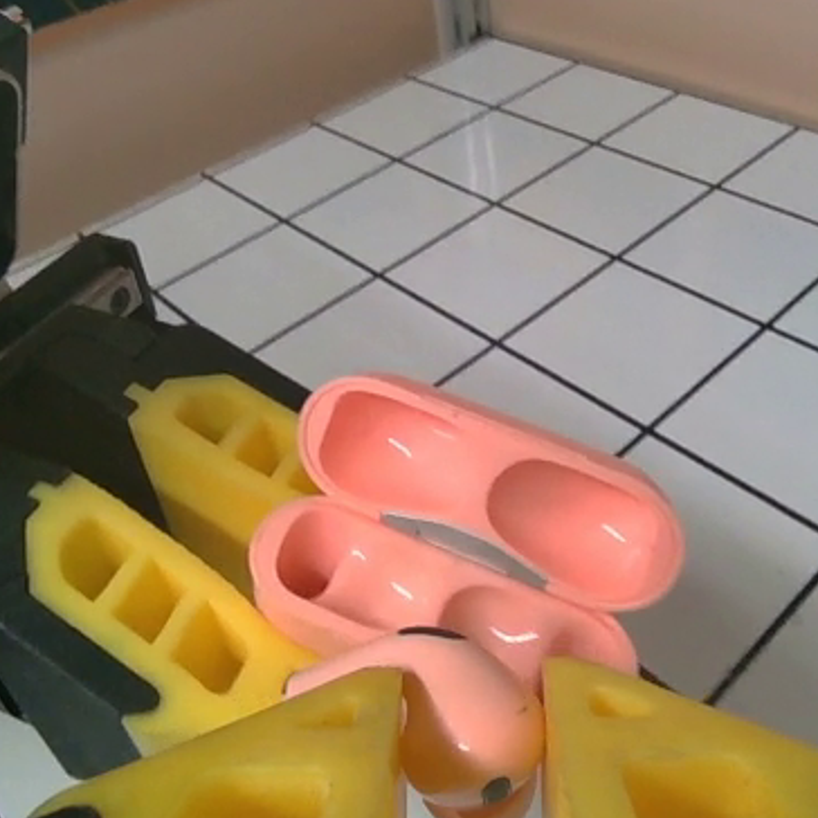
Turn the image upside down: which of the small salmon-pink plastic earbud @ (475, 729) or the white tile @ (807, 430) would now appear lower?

the white tile

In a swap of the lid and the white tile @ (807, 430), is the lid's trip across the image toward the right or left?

right

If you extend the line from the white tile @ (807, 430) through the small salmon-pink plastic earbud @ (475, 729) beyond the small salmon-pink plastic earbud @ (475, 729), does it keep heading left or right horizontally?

left

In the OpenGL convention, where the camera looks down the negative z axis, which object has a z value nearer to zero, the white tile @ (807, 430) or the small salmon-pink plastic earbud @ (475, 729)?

the small salmon-pink plastic earbud

